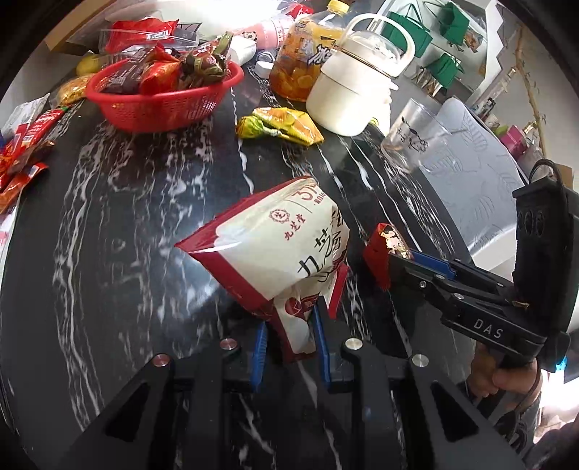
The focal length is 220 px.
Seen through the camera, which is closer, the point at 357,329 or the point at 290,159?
the point at 357,329

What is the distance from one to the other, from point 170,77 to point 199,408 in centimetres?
21.0

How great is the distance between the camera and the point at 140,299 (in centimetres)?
10.9

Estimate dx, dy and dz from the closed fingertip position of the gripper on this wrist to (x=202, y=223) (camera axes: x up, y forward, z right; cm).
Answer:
(5.0, 1.8, -6.1)

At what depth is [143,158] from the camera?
0.515 ft

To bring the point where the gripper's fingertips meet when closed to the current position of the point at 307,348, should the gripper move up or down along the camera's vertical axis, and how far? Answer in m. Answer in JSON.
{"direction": "down", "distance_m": 0.020}

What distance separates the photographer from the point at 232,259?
0.072m

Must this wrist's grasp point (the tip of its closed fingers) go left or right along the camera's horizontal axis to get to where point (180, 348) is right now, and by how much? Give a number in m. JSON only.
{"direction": "left", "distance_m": 0.061}

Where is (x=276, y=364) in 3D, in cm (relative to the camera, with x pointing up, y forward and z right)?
(-7.2, 12.1, -0.7)

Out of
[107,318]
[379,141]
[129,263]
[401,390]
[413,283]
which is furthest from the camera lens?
[379,141]

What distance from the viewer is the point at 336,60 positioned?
0.206 meters

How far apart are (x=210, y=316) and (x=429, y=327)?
0.200 m

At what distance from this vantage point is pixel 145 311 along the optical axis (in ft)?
0.350

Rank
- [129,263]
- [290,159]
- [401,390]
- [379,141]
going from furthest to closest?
[379,141] > [290,159] > [129,263] > [401,390]

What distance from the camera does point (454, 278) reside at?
0.513 feet

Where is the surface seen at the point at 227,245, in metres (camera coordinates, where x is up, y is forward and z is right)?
(0.000, 0.071, -0.020)

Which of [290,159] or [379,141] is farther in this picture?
[379,141]

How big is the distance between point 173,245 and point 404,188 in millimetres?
308

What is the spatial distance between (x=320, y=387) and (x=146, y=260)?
13.7 cm

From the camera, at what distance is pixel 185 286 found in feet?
0.407

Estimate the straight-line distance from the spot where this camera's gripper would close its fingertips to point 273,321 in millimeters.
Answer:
32

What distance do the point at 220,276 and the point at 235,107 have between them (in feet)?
0.848

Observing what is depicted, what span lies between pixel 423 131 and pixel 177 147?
0.313 m

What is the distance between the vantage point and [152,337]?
10.2 cm

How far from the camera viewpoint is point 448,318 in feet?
0.323

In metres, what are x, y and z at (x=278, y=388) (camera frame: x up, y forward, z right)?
(-0.086, 0.113, -0.006)

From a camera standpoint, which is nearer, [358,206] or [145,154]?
[145,154]
